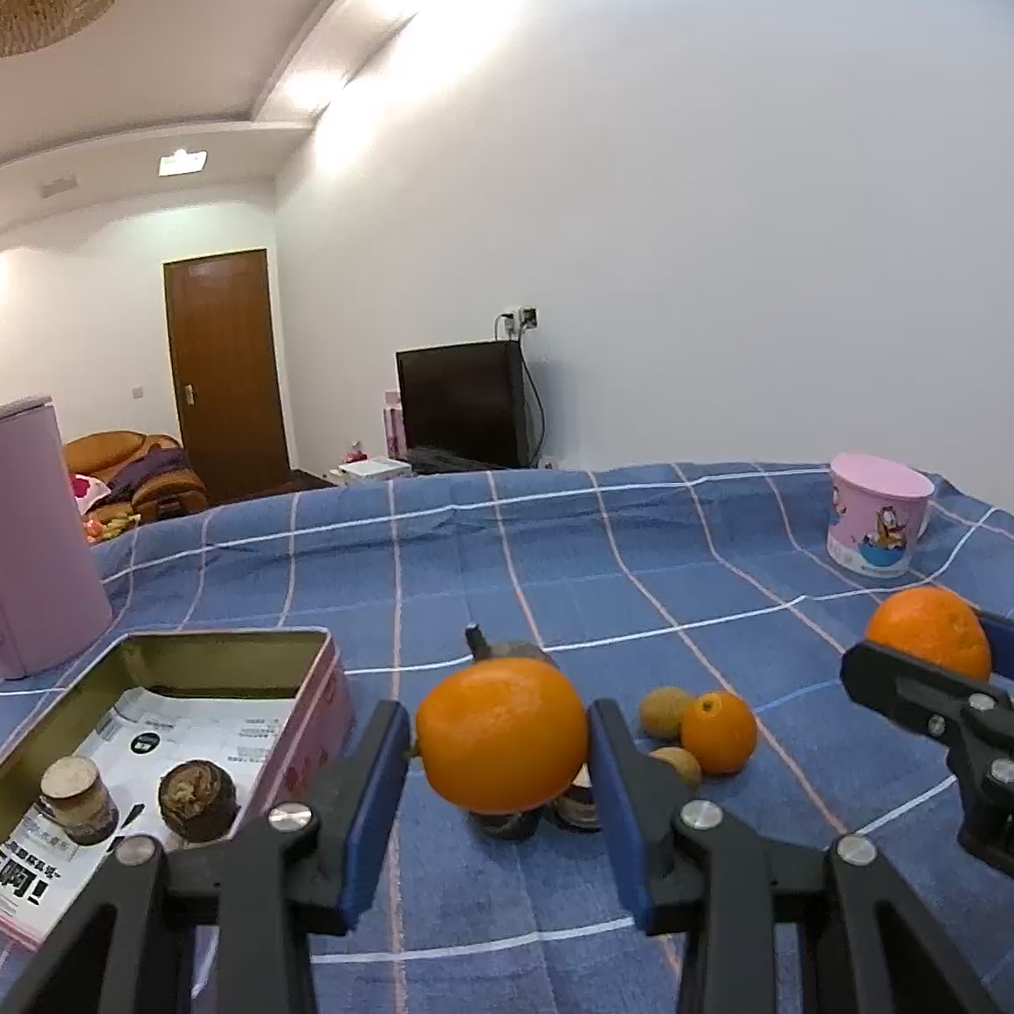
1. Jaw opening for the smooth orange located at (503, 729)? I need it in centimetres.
3.6 centimetres, roughly.
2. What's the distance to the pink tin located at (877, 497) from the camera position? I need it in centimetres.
Around 34.7 centimetres.
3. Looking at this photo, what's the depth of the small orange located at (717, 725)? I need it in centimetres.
The depth is 20.1 centimetres.
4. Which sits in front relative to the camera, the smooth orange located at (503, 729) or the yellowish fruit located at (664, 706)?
I'd say the smooth orange.
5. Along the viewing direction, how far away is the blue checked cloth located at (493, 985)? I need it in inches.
About 5.2 inches.
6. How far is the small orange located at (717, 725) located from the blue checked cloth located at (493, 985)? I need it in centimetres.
Best guess: 13.3 centimetres.
